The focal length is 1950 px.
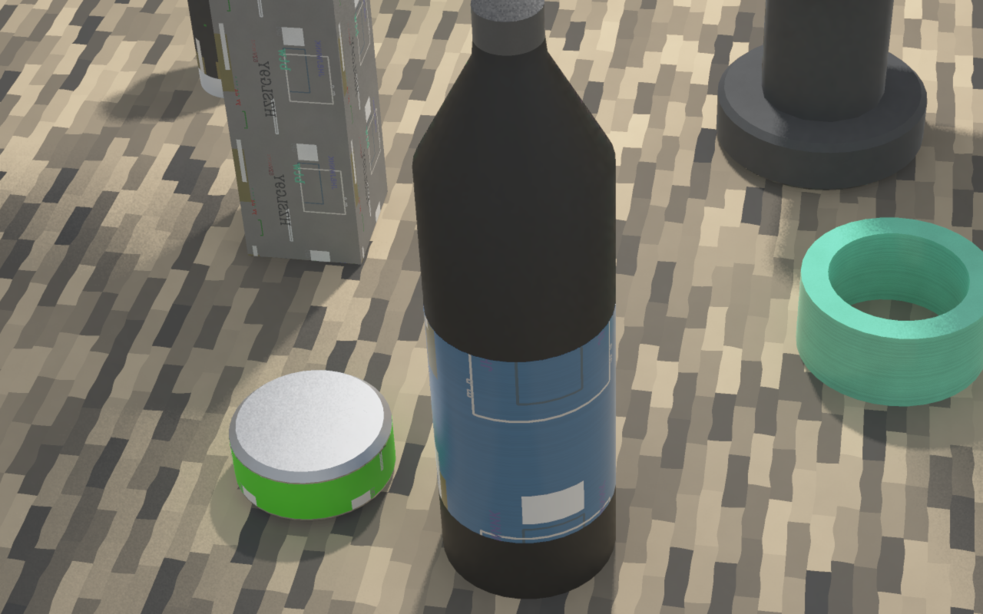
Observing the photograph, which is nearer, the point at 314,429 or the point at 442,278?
the point at 442,278

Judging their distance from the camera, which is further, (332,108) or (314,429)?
(332,108)

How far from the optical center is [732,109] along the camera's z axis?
3.979ft

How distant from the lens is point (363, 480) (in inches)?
39.11

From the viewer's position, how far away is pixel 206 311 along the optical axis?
1.136 m

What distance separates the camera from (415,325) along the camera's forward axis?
111.8cm

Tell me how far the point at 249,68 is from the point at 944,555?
45.7cm

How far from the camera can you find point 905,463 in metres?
1.016

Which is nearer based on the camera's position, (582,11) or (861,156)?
(861,156)

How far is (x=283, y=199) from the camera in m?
1.141

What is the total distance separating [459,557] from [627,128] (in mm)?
399

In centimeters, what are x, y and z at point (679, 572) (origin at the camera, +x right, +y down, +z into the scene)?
(9.3, 13.2, 96.4)

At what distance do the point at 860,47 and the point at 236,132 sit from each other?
1.229 ft

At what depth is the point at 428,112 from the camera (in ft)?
4.217

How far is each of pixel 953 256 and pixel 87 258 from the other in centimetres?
51.1

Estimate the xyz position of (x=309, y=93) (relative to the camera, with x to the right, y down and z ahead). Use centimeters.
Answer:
(-10.2, -12.0, 108.9)

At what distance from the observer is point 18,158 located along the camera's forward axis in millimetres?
1264

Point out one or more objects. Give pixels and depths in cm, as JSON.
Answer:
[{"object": "can", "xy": [312, 445], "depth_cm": 99.4}, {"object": "bottle", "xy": [520, 313], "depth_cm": 83.8}]
